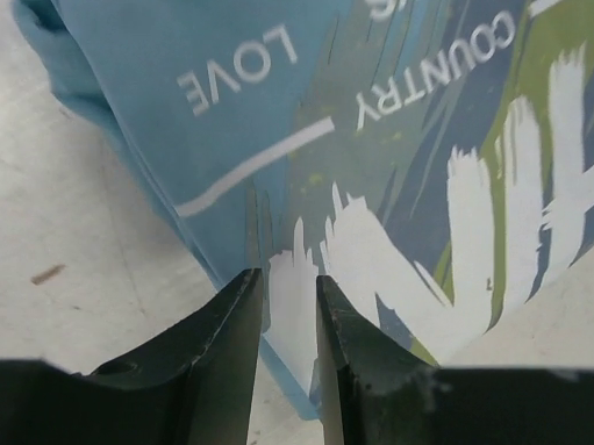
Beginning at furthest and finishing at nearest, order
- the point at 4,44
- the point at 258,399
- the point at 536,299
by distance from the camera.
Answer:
the point at 536,299
the point at 258,399
the point at 4,44

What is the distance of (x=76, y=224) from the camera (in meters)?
0.167

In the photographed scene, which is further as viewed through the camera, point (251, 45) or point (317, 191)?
point (317, 191)

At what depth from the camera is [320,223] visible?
0.558 ft

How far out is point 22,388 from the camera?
0.032m

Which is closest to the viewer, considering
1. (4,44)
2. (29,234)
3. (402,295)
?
(4,44)

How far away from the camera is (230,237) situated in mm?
162

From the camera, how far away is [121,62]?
0.138 meters

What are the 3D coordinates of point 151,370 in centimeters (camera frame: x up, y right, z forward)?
(-2.3, -2.3, 7.1)

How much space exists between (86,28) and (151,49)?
1.8 cm

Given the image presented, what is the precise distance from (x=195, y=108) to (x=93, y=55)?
0.033 metres

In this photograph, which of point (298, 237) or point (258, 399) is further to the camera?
point (258, 399)

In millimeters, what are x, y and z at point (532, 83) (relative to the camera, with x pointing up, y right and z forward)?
(55, 93, 179)

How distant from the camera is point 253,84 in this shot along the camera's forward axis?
0.149 m

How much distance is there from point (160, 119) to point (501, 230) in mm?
143

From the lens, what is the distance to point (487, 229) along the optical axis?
0.190 meters

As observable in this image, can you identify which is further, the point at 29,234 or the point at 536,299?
the point at 536,299

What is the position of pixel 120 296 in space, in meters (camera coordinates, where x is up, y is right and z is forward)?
(-0.030, -0.070, 0.182)

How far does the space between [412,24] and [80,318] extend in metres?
0.164

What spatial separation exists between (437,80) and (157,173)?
0.339 feet

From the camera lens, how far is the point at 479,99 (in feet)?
0.565

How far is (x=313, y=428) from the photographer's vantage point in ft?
0.795

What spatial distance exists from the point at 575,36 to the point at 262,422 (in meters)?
0.223
